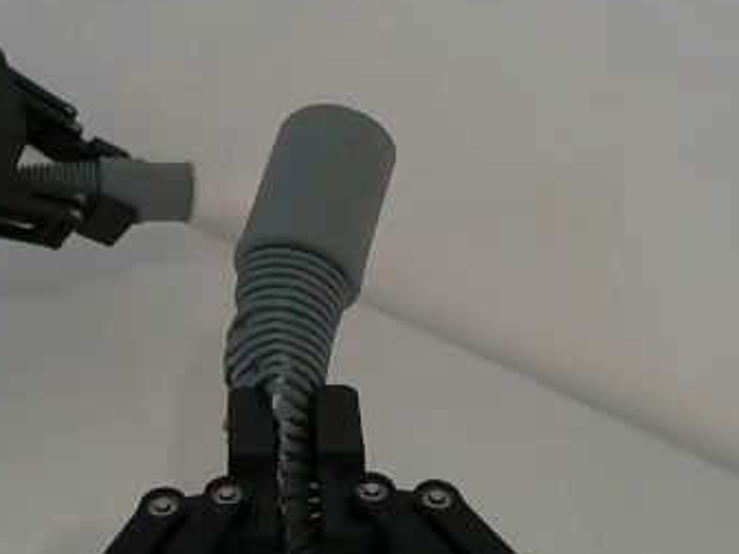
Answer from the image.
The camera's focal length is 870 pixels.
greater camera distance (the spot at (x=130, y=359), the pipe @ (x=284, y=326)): the spot at (x=130, y=359)
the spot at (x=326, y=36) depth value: 34.4 centimetres
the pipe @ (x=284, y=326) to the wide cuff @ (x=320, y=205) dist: 2.8 centimetres
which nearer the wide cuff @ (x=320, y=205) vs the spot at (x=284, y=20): the wide cuff @ (x=320, y=205)
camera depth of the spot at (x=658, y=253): 33.7 centimetres
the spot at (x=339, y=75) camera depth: 35.1 centimetres
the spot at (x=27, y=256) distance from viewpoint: 36.8 centimetres
